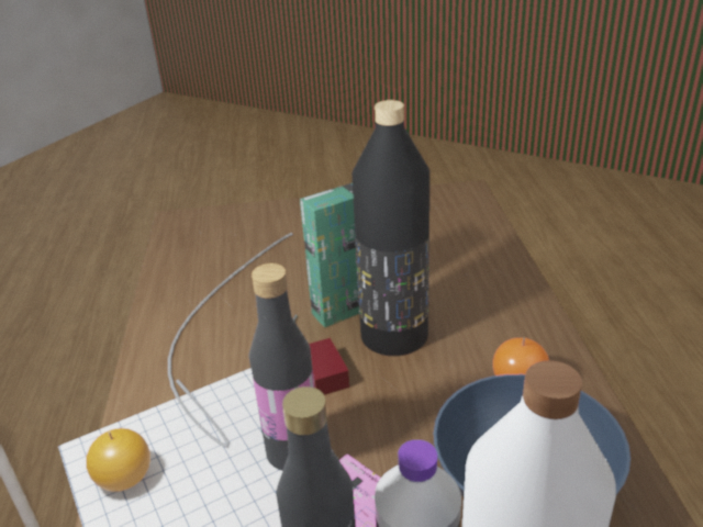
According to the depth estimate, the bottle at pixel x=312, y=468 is 0.504 metres from the camera.
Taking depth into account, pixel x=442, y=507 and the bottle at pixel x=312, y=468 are 0.110 metres apart.
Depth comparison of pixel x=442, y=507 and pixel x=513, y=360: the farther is pixel x=513, y=360.
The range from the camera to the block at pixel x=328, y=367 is 0.823 metres.
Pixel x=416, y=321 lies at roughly 0.855 metres from the camera.
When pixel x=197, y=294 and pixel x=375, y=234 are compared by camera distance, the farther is pixel x=197, y=294.
